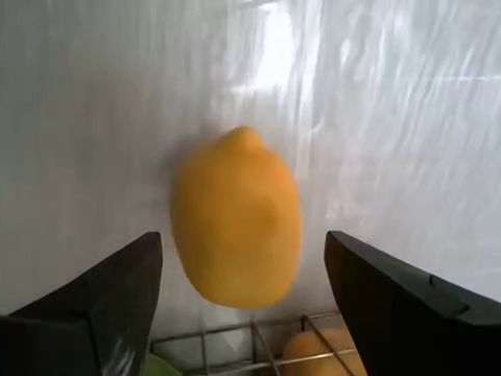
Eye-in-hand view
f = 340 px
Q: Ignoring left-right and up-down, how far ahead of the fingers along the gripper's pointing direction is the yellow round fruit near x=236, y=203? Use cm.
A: Approximately 2.2 centimeters
